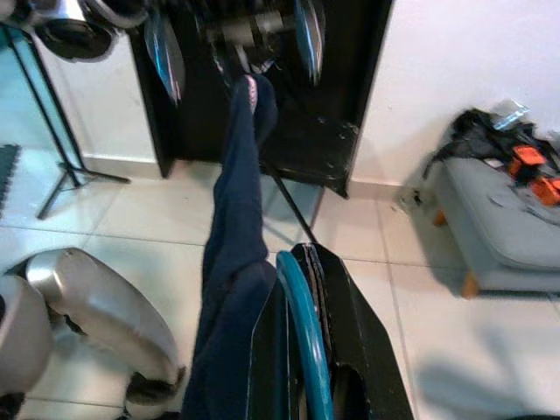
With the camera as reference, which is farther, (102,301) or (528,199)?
(528,199)

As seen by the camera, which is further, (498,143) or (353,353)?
(498,143)

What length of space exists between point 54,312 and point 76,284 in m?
0.042

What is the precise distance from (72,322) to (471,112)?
1.260 metres

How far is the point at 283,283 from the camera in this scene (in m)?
0.079

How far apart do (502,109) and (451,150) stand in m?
0.226

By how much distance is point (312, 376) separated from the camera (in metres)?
0.064

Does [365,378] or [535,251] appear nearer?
[365,378]

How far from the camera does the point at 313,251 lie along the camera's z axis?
0.314ft

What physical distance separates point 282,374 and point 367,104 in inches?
49.39

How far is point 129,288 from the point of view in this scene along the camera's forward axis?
0.543 metres

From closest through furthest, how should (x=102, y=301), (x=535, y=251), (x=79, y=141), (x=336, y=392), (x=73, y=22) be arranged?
(x=336, y=392) < (x=73, y=22) < (x=102, y=301) < (x=535, y=251) < (x=79, y=141)

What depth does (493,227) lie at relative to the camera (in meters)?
0.954

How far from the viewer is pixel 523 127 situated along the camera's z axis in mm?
1144

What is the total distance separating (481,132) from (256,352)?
50.94 inches

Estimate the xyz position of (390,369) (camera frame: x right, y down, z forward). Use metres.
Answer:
(0.023, 0.033, 0.071)

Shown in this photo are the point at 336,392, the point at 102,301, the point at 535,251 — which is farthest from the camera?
the point at 535,251

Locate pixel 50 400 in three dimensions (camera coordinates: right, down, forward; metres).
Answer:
(-0.582, 0.501, 0.904)

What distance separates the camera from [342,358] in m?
0.067

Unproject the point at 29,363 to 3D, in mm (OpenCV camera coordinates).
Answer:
(-254, 163, 361)

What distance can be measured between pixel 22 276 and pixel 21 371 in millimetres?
113

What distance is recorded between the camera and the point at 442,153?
1183 millimetres

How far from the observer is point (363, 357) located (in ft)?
0.227
